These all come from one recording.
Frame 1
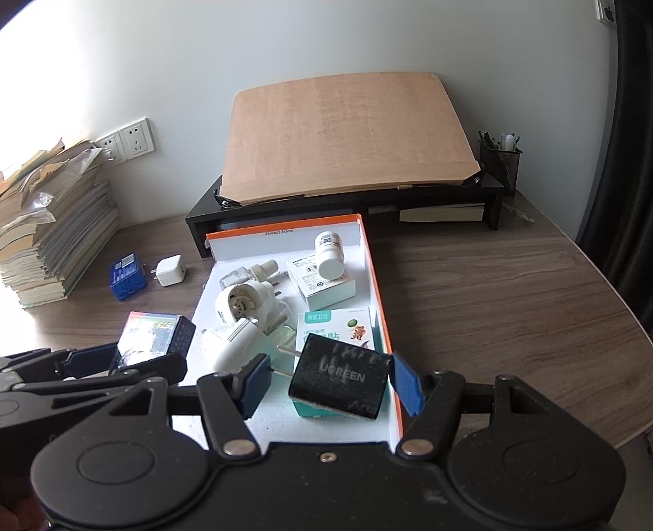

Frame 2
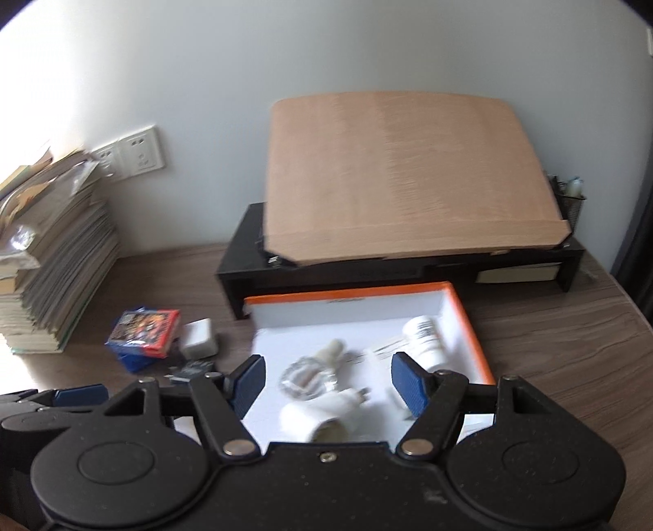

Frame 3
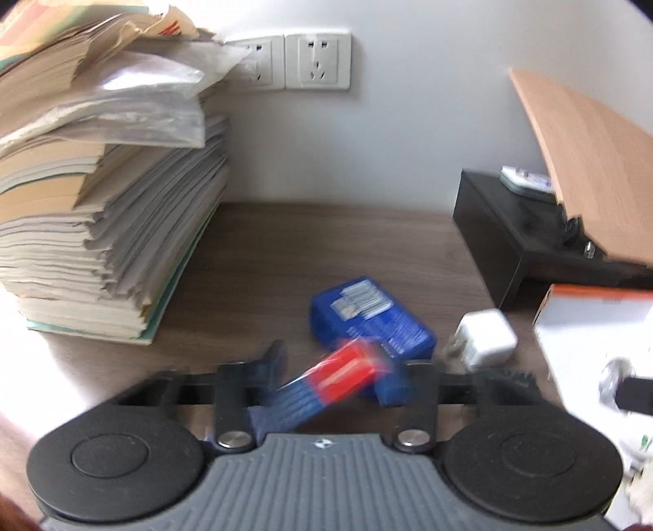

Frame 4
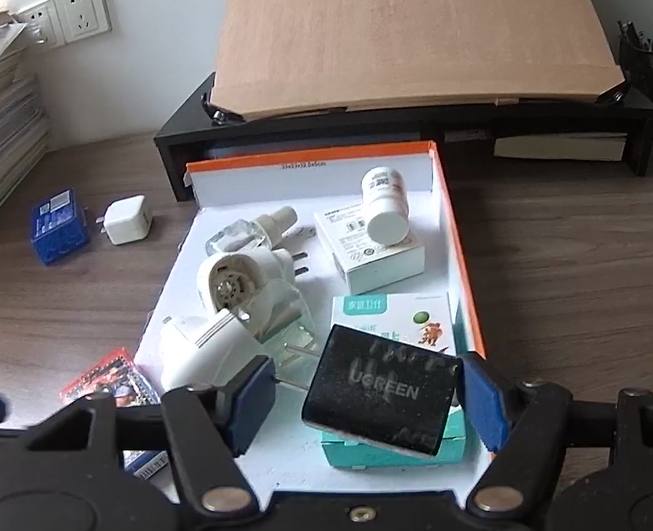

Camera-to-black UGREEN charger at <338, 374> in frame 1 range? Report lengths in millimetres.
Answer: 127
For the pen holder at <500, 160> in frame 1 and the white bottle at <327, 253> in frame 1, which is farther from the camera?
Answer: pen holder
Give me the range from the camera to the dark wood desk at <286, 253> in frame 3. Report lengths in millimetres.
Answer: 333
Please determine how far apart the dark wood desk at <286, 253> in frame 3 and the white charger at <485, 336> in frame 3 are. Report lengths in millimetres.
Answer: 220
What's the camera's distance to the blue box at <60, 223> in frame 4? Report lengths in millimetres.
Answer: 412
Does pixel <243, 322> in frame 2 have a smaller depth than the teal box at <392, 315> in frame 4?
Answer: No.
